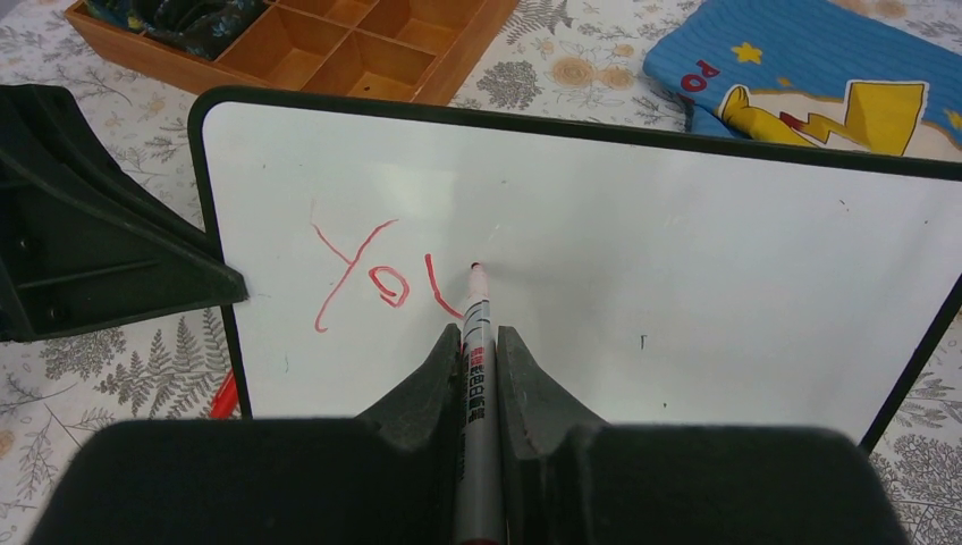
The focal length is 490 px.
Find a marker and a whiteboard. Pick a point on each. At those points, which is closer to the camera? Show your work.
Marker: at (479, 508), depth ≈ 7.8 cm
Whiteboard: at (723, 286), depth ≈ 19.1 cm
Compare the depths: 7.8 < 19.1
Answer: marker
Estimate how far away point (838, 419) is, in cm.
20.9
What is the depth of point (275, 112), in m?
0.18
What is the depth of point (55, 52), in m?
0.48
